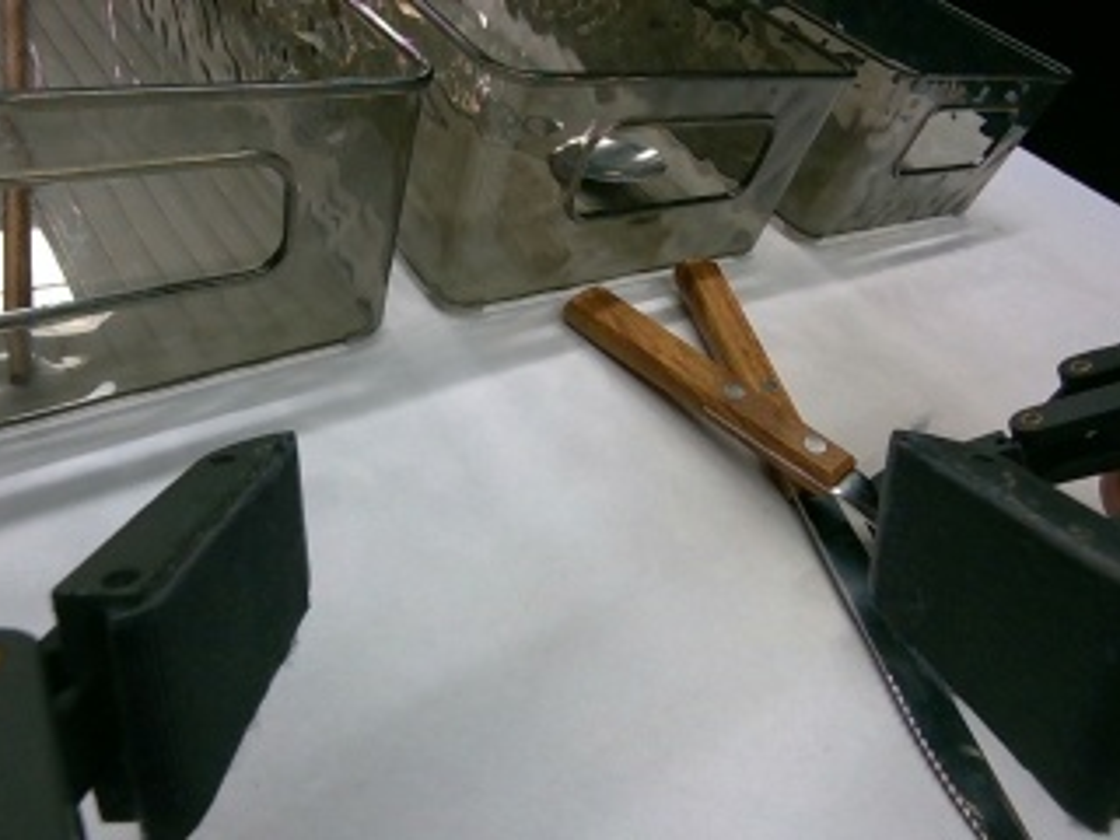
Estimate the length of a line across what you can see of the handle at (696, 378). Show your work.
Real size ~ 9.7 cm
Endpoints: (575, 297), (842, 477)
Size in pixels = sqrt((842 - 575)**2 + (477 - 297)**2) = 322 px
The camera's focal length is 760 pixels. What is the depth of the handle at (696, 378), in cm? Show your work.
Depth = focal length * real size / size in pixels = 760 * 9.7 / 322 = 22.9 cm
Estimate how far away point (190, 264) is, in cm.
21.5
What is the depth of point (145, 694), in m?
0.063
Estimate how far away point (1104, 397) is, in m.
0.184
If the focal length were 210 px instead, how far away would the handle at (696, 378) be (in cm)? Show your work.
Depth = focal length * real size / size in pixels = 210 * 9.7 / 322 = 6.3 cm
